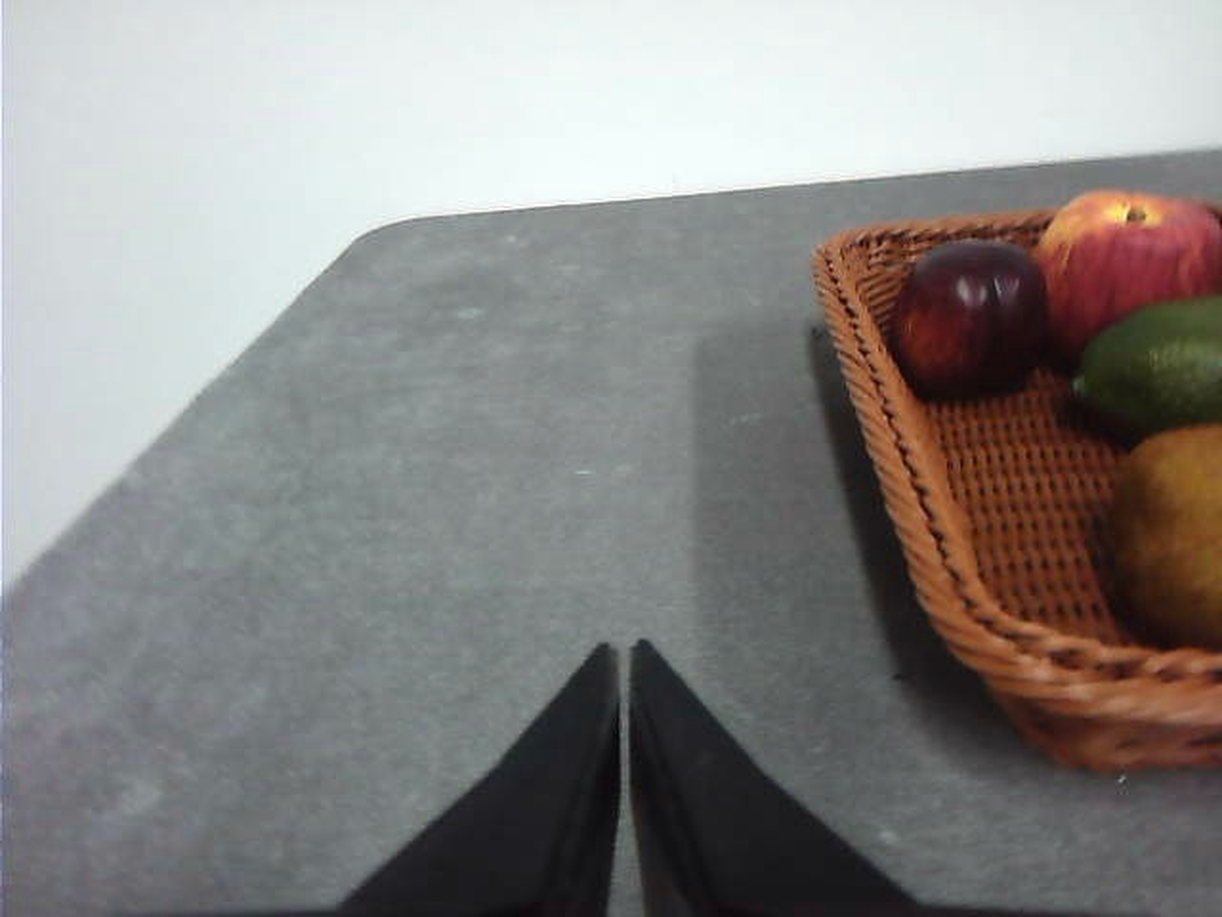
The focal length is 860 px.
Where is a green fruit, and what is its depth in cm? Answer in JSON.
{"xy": [1163, 363], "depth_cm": 30.6}
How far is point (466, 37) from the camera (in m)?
0.649
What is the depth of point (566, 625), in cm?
29.9
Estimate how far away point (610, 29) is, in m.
0.641
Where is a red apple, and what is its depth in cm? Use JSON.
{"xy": [1131, 258], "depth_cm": 33.8}
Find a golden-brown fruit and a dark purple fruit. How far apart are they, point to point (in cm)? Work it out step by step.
Golden-brown fruit: pixel (1167, 532), depth ≈ 23.8 cm
Dark purple fruit: pixel (970, 316), depth ≈ 34.3 cm
Gap across the image ≈ 7.7 cm
Depth gap = 34.3 - 23.8 = 10.5 cm
Distance = √(gap across the image² + depth gap²) = √(7.7² + 10.5²) = 13.0 cm
